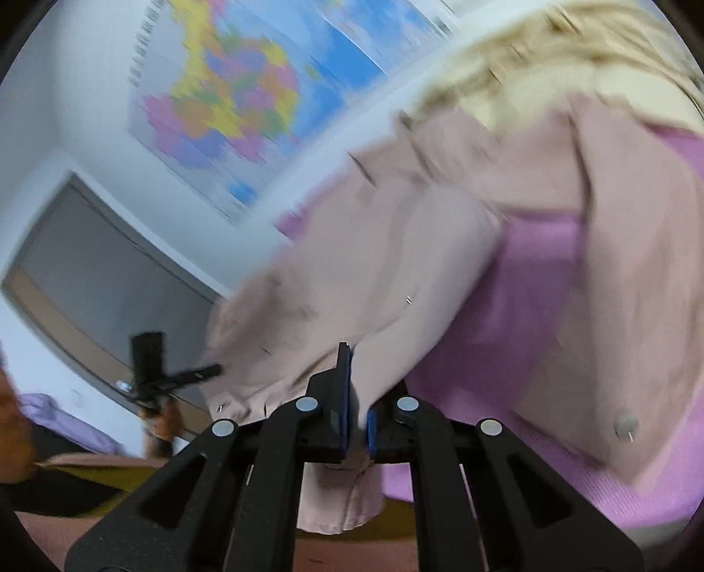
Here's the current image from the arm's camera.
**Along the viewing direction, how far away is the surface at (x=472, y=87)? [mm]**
267

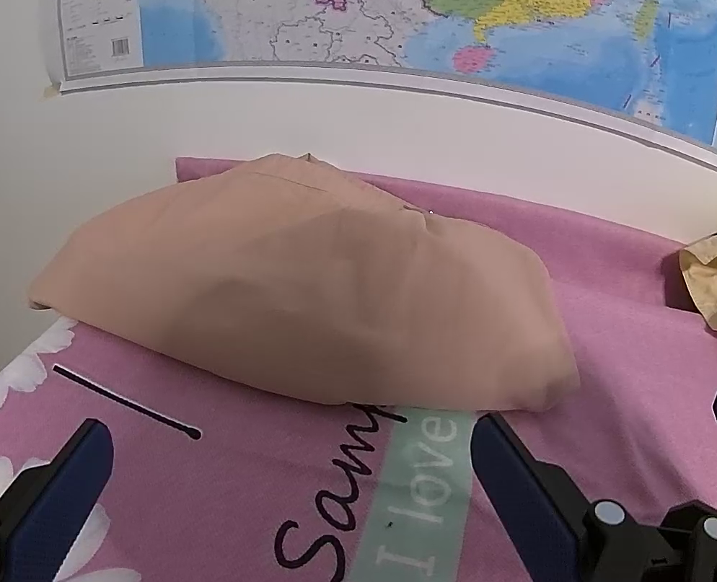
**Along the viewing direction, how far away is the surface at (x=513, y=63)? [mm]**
362

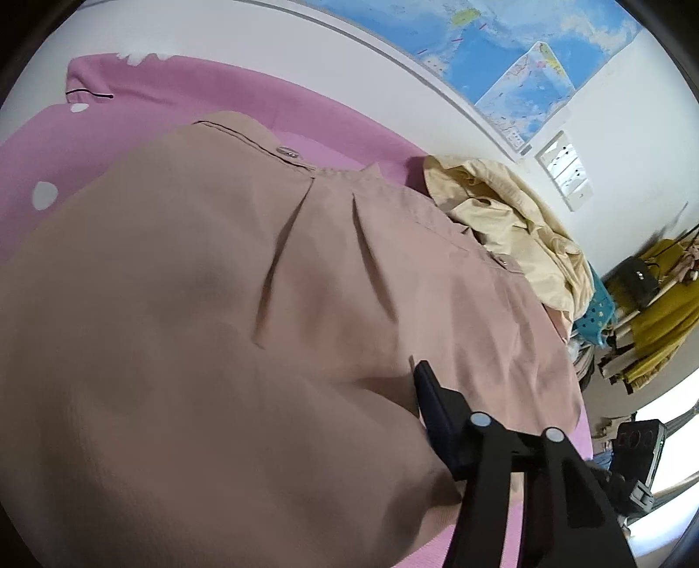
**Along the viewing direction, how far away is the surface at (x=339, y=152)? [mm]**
328

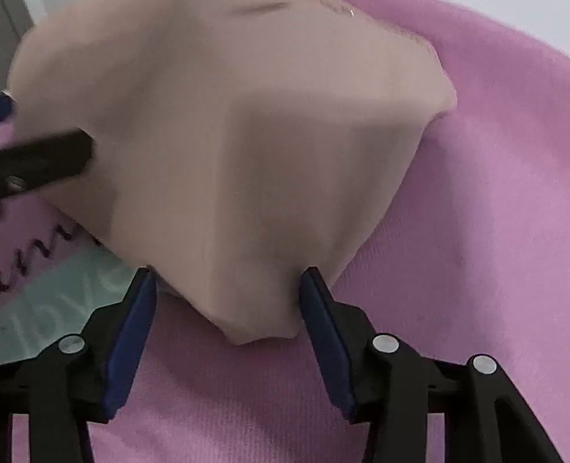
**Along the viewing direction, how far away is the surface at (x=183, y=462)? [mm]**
103

